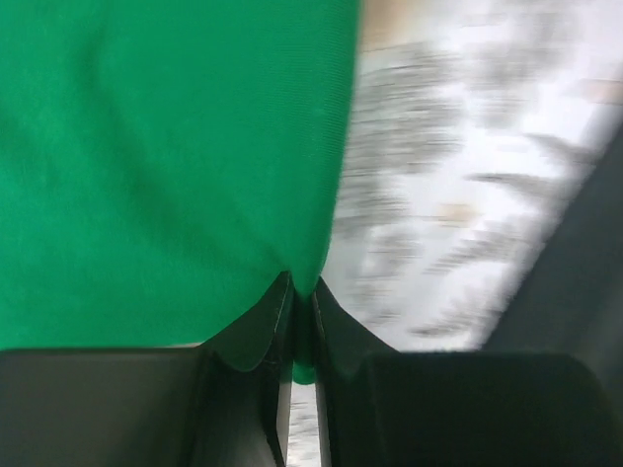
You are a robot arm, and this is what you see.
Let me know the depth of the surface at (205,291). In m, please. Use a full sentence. From the viewpoint of this photo, the surface at (205,291) is 0.16 m away.
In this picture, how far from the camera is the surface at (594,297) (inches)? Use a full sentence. Along the camera's viewing axis, the surface at (594,297) is 7 in out.
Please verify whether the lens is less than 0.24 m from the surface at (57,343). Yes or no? yes
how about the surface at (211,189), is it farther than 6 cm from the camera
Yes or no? yes
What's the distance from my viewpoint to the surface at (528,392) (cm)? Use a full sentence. The surface at (528,392) has a depth from the camera of 3 cm.
